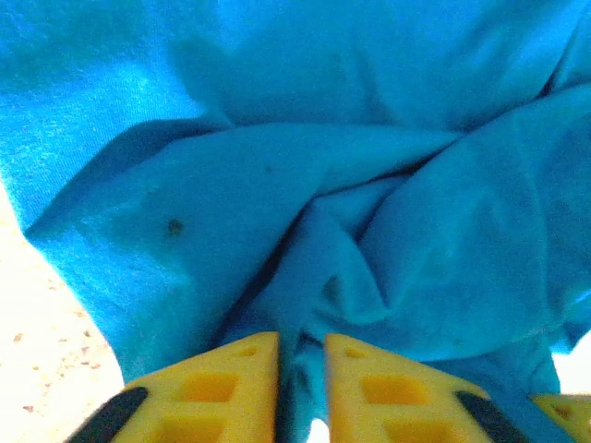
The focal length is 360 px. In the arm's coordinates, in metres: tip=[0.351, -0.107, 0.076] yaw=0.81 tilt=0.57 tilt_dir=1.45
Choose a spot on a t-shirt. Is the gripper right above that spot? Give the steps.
T-shirt: at (323, 185)
Spot straight below the gripper: (296, 348)
Error right in the image ~ 0.027 m
Error up in the image ~ 0.041 m
Image right, in the arm's axes = (cos(yaw), sin(yaw)) = (cos(0.81), sin(0.81)) = (0.689, 0.724)
Image up, in the arm's axes = (-sin(yaw), cos(yaw)) = (-0.724, 0.689)
Move = error right * image right + error up * image up = 0.027 * (0.689, 0.724) + 0.041 * (-0.724, 0.689) = (-0.011, 0.048) m
Target = tip + move = (0.351, -0.107) + (-0.011, 0.048) = (0.340, -0.059) m
Length of the move = sqrt((-0.011)**2 + 0.048**2) = 0.049 m
Lined up (within 0.02 m)? 0.049 >= 0.02, so no
